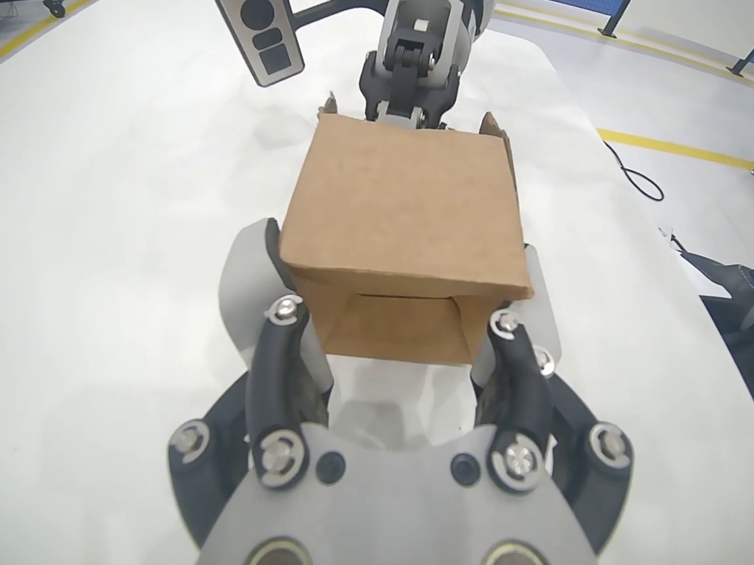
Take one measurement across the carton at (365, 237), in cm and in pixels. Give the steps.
True size ≈ 7.6 cm
Opposite edges: (280, 236), (523, 241)
Apparent size = √((523 − 280)² + (241 − 236)²) = 243 px
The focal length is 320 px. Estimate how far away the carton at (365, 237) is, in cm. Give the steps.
Depth = focal length × true size / apparent size = 320 × 7.6 / 243 = 10.0 cm
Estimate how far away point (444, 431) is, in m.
0.140
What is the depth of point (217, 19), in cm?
34.1
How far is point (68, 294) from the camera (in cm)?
14.3
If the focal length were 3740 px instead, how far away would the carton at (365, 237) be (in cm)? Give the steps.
Depth = focal length × true size / apparent size = 3740 × 7.6 / 243 = 117.0 cm
